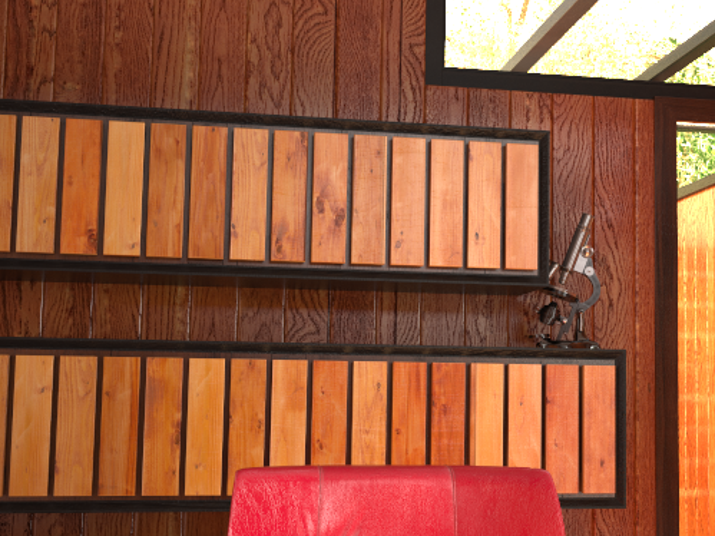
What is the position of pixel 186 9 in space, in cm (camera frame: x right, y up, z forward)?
(-44, 67, 336)

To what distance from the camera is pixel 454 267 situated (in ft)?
10.1

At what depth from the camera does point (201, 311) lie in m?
3.29

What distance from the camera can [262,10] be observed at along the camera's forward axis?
3.39m

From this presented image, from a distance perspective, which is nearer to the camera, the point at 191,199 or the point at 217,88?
the point at 191,199

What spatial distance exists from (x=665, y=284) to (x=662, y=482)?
0.54 metres

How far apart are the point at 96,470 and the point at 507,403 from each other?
3.15ft

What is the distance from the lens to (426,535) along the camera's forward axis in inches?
88.1

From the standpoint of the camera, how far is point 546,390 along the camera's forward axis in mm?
3052

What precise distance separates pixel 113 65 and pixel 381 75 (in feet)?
2.26

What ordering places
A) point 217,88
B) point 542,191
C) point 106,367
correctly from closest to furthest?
point 106,367, point 542,191, point 217,88

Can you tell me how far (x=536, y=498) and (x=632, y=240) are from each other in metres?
1.45

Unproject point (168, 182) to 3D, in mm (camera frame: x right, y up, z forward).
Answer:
(-433, 197, 2991)

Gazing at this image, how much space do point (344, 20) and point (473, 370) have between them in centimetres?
103

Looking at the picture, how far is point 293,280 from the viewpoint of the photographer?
10.1ft

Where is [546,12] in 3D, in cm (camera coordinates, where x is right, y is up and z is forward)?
(53, 71, 351)

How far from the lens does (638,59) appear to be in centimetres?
353

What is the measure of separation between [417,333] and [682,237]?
7.42 ft

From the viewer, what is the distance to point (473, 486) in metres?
2.23

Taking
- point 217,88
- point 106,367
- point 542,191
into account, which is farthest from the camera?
point 217,88

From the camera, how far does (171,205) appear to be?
9.80 feet

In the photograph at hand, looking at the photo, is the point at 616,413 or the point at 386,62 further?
the point at 386,62

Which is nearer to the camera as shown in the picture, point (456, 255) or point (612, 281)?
point (456, 255)
